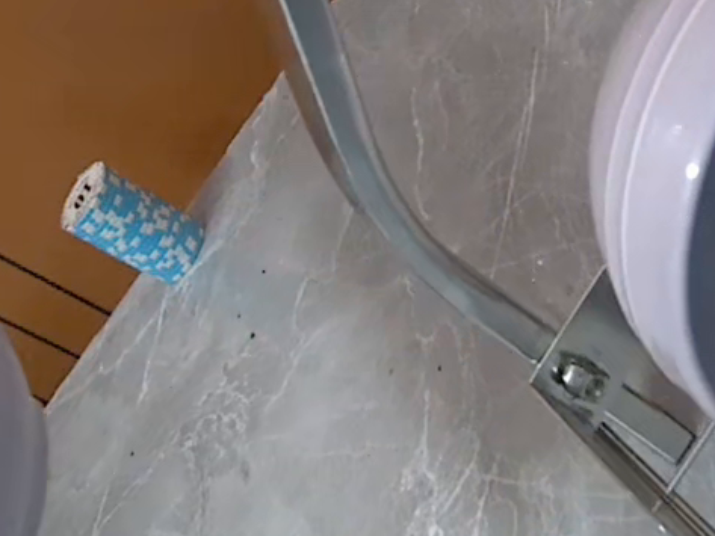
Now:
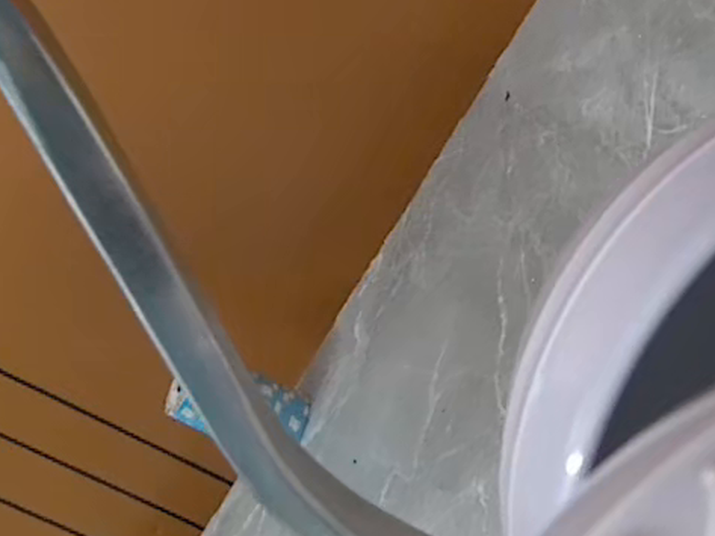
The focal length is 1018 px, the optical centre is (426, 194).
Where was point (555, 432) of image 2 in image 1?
[687, 101]
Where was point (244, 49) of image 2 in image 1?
out of view
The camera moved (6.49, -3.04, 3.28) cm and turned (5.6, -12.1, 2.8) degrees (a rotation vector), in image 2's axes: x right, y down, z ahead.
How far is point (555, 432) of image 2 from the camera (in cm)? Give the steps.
In image 1: (687, 101)
Lens distortion: small, but non-square pixels can throw off triangulation
Depth ≈ 13.3 cm
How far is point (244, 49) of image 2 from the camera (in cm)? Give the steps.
In image 1: out of view, so can't triangulate
Depth ≈ 59.8 cm
